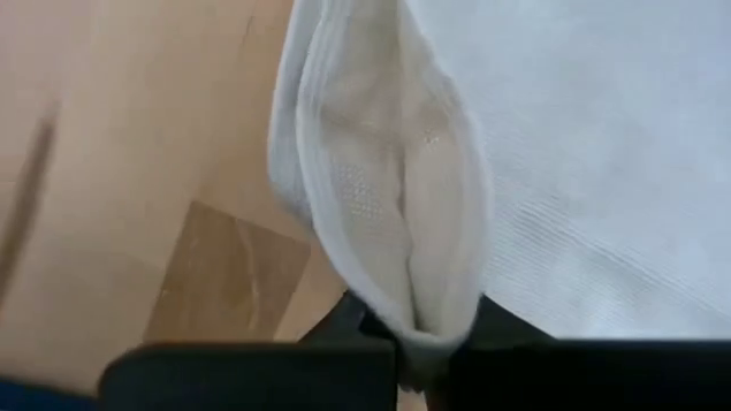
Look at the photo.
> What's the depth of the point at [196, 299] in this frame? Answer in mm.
133 mm.
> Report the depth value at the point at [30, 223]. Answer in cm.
12.0 cm.
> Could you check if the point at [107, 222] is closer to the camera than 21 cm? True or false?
True.
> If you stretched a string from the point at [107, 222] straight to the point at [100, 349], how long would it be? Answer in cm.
5.0 cm.
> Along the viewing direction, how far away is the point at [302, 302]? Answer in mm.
137 mm.
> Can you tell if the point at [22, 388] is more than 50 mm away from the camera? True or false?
True.
